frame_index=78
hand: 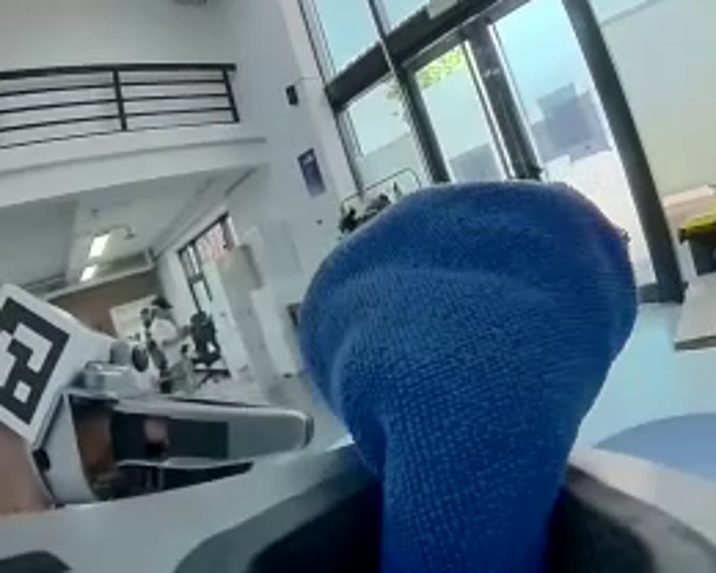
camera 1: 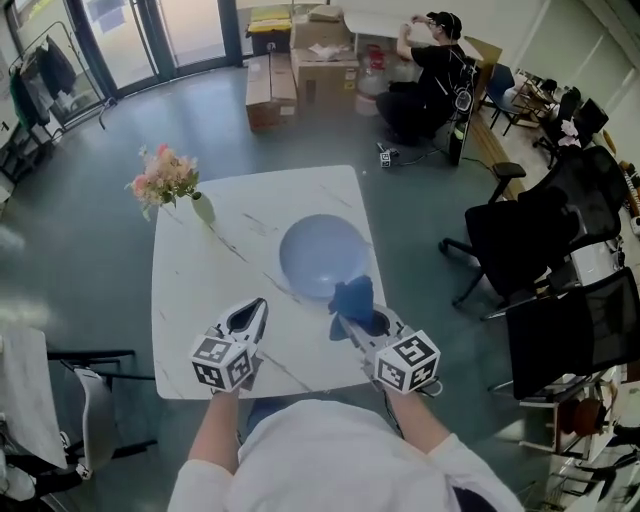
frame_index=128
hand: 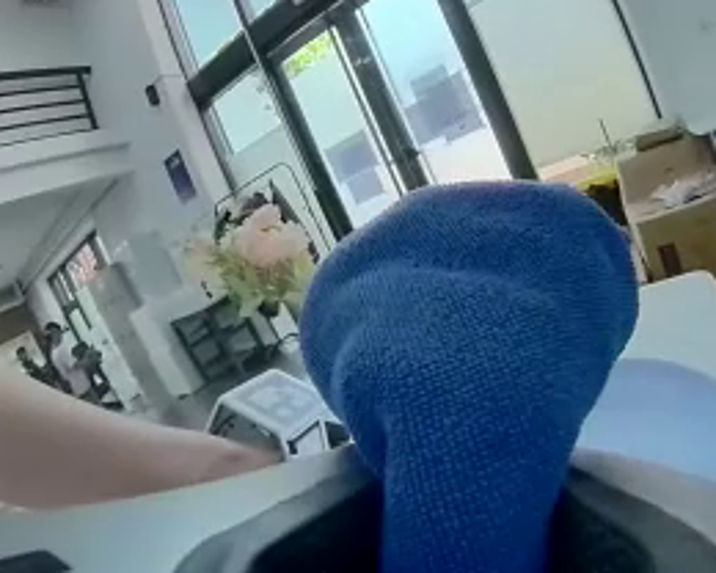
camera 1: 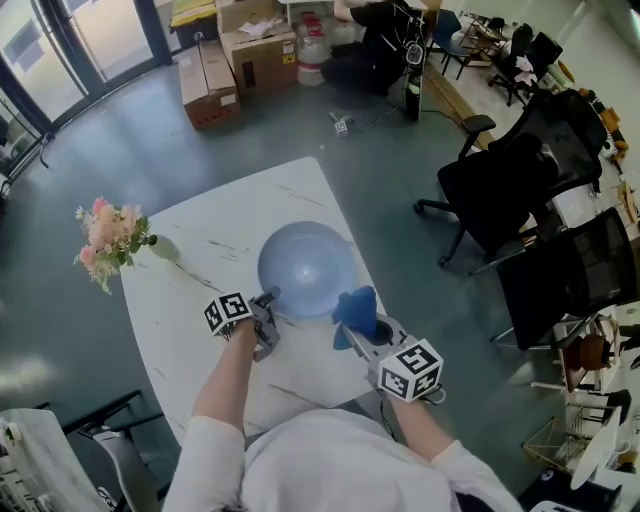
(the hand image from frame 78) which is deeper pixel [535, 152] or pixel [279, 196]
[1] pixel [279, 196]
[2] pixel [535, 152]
1
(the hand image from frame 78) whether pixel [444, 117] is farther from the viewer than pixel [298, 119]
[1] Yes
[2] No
2
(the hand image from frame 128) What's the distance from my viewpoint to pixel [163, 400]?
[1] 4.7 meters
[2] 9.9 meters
1
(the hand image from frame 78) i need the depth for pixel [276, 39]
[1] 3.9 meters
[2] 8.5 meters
1
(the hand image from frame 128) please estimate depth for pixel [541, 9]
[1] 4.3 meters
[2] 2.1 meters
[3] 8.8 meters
2
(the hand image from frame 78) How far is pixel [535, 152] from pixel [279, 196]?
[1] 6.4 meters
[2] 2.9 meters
2
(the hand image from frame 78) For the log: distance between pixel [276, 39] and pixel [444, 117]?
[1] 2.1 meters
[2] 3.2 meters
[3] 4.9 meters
1
